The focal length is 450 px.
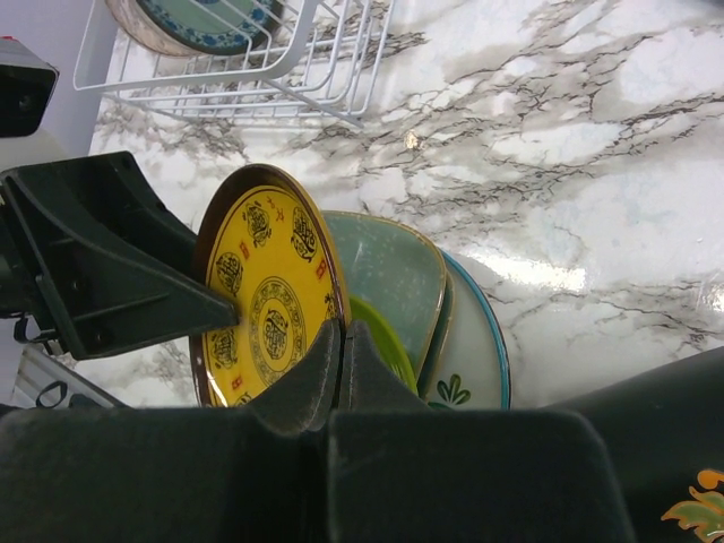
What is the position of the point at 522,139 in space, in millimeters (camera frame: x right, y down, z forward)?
(102, -87, 286)

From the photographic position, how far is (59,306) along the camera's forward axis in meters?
0.218

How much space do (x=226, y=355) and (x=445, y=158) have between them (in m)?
0.197

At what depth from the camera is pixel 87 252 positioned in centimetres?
22.0

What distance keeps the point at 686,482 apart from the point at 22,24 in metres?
0.835

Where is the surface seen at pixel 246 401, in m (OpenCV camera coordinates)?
(-0.061, 0.065, 0.227)

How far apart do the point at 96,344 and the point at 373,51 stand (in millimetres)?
301

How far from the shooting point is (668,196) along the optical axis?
0.236 metres

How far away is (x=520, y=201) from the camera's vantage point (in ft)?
0.919

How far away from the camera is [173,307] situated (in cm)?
22.8

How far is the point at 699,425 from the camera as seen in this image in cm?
14.3

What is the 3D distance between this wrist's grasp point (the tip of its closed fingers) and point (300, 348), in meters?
0.050

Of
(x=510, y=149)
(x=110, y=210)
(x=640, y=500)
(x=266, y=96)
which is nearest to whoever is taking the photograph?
(x=640, y=500)

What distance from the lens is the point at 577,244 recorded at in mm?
257

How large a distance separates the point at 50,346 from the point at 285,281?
0.448 ft

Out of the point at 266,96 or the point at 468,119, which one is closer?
the point at 468,119

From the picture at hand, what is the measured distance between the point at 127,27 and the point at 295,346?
39.3 cm

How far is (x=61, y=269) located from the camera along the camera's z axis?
21.7 cm

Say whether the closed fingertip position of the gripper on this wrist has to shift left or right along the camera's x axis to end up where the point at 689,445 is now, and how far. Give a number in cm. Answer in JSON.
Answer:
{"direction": "right", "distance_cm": 11.1}

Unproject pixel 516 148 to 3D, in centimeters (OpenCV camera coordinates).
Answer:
(9.8, -8.1, 28.7)

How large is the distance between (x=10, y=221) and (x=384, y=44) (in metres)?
0.290

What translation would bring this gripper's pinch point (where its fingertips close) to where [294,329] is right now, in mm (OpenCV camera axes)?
(-25, 5, 46)

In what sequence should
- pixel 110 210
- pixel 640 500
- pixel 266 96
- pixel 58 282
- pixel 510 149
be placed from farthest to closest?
1. pixel 266 96
2. pixel 510 149
3. pixel 110 210
4. pixel 58 282
5. pixel 640 500

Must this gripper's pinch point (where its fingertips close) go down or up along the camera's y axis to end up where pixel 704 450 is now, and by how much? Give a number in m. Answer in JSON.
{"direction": "down", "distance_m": 0.036}

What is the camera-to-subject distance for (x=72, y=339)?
22.5 centimetres

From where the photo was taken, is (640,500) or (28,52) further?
(28,52)

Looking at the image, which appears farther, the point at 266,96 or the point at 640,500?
the point at 266,96
